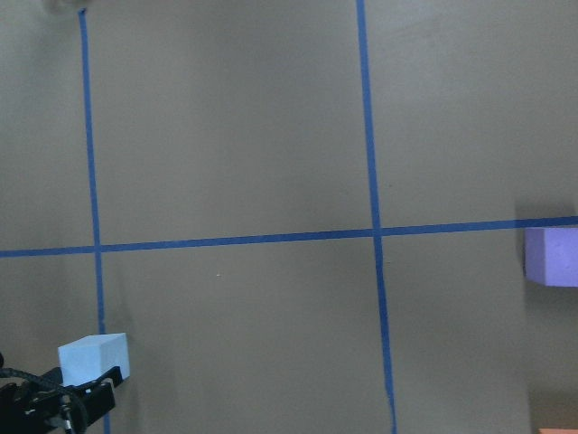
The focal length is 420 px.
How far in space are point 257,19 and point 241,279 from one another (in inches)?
13.72

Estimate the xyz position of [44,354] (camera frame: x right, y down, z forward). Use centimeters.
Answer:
(-35.4, 20.1, 60.7)

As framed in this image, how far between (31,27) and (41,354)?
0.488 m

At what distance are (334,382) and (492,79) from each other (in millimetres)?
419

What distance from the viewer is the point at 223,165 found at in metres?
0.563

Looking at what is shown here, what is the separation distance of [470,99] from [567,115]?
110 millimetres

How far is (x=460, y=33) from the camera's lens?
0.511 meters

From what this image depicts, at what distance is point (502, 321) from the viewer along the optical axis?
0.492 metres

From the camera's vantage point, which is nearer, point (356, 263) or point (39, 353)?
point (356, 263)

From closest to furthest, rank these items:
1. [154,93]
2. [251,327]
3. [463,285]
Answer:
[463,285] < [251,327] < [154,93]

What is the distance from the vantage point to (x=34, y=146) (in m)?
0.618

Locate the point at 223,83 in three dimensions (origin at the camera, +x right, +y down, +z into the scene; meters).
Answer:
(-0.087, -0.180, 0.566)

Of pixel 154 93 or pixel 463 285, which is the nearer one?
pixel 463 285

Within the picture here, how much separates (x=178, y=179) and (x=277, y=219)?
150 mm

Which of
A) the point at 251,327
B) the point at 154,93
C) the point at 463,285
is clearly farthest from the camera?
the point at 154,93

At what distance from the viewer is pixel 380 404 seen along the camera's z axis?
20.29 inches

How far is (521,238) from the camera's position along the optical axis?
0.492 metres

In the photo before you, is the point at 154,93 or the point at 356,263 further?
the point at 154,93

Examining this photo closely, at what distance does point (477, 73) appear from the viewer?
50.6cm

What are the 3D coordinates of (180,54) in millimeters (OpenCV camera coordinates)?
(-149, -224, 579)

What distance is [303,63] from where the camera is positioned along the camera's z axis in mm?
546

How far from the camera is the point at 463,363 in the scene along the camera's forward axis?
50.0 cm

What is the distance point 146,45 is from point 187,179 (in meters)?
0.201
